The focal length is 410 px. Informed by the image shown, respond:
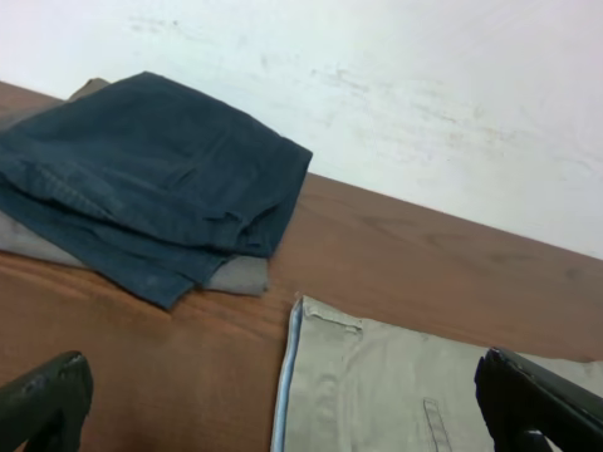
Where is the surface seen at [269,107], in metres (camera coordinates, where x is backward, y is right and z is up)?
(-0.568, -0.045, 0.165)

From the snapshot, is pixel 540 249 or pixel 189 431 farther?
pixel 540 249

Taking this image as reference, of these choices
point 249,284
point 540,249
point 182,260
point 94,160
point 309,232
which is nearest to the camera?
point 182,260

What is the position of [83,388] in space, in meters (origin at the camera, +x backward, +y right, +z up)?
(-0.092, -0.051, -0.038)

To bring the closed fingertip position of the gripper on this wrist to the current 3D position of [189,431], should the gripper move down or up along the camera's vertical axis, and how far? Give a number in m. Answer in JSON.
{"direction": "down", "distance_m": 0.090}

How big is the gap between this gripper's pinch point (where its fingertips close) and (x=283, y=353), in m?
0.231

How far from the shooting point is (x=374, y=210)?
58.7 centimetres

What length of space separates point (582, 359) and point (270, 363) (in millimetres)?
360

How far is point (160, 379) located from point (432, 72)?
1.632ft

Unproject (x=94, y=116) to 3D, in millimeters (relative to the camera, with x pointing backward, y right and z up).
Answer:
(-424, -220, 117)

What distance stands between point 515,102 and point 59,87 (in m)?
0.632

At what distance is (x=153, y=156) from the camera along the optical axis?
1.381ft

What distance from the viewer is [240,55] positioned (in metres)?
0.532

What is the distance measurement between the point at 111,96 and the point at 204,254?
0.244 meters

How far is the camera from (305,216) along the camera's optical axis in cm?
50.7

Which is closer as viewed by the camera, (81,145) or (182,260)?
(182,260)

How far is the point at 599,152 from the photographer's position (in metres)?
0.613

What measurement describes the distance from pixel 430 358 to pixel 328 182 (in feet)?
1.036

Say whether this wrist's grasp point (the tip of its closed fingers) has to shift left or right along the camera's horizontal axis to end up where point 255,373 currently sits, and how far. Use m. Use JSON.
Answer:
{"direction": "left", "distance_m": 0.028}

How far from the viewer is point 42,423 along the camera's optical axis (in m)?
0.077

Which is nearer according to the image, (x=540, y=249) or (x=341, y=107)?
(x=341, y=107)

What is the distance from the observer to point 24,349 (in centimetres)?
24.7

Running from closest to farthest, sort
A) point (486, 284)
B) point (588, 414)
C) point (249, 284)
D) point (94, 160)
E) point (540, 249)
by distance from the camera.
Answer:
point (588, 414) < point (249, 284) < point (94, 160) < point (486, 284) < point (540, 249)

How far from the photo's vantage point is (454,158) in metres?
0.613

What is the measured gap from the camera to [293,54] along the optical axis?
533 millimetres

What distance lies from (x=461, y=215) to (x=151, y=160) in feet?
1.586

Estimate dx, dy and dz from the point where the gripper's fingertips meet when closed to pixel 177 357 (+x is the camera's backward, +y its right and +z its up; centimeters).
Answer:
(-18.6, -8.2, -5.8)
